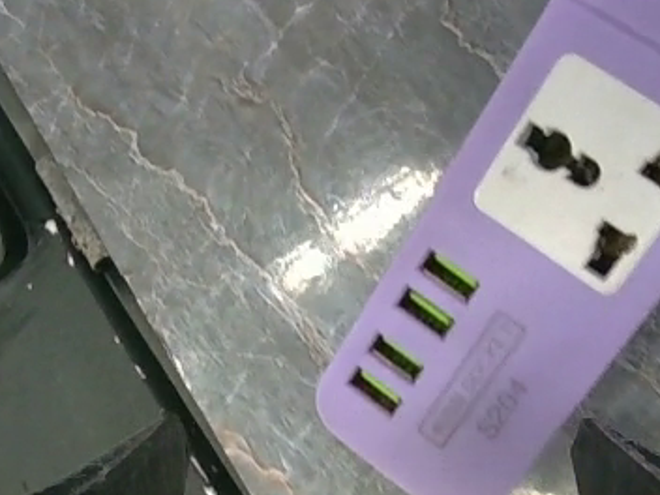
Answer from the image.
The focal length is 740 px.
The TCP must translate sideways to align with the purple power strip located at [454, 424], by 0.6 inches right.
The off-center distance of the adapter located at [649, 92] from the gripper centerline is 1.9 inches right.
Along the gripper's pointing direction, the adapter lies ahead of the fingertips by 1.5 inches.
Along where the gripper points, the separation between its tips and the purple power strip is 0.3 inches.
